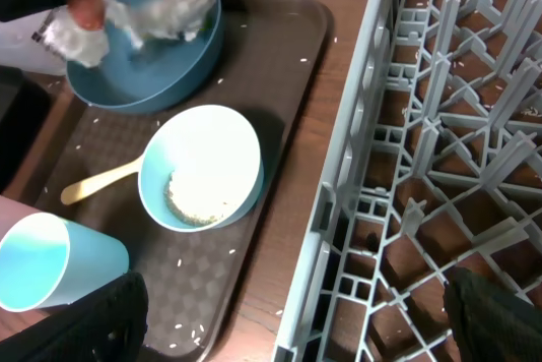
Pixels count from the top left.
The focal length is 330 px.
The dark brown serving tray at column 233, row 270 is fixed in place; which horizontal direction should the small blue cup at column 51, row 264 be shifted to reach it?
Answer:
Right
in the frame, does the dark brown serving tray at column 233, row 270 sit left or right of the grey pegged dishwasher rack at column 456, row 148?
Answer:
Left
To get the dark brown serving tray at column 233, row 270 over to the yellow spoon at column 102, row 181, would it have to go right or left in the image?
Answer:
Left
